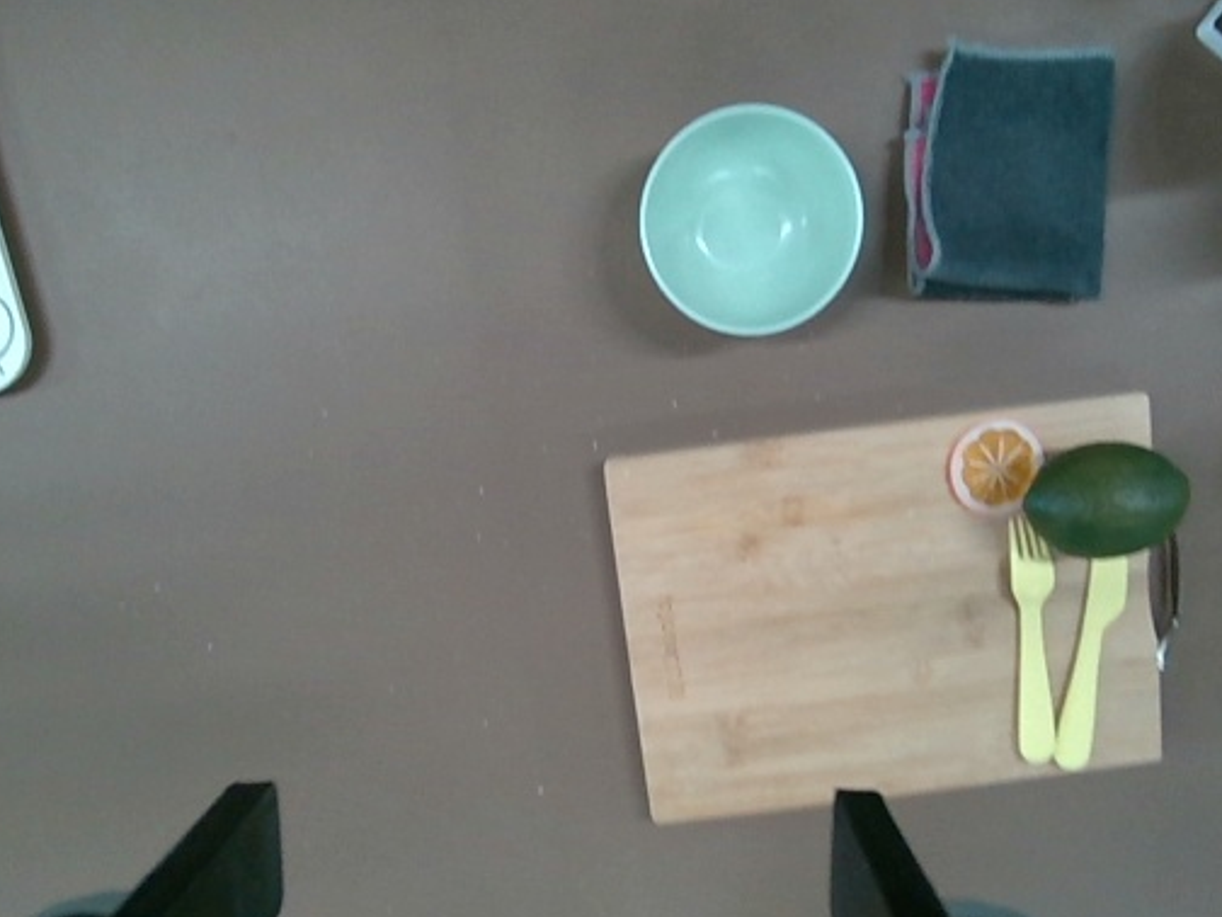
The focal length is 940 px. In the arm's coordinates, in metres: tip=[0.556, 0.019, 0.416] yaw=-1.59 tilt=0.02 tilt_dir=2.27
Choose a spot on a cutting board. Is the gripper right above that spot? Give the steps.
Cutting board: at (823, 636)
Spot straight below the gripper: (613, 480)
Gap right in the picture ≈ 0.129 m
Gap up in the picture ≈ -0.099 m
Picture right, in the arm's axes = (cos(yaw), sin(yaw)) = (cos(-1.59), sin(-1.59)) = (-0.019, -1.000)
Picture up, in the arm's axes = (-sin(yaw), cos(yaw)) = (1.000, -0.019)
Move = gap right × picture right + gap up × picture up = 0.129 × (-0.019, -1.000) + (-0.099) × (1.000, -0.019) = (-0.101, -0.127) m
Goal = tip + move = (0.556, 0.019) + (-0.101, -0.127) = (0.455, -0.108) m
Length of the move = √((-0.101)² + (-0.127)²) = 0.162 m
Lined up (within 0.02 m)? 0.162 ≥ 0.02, so no
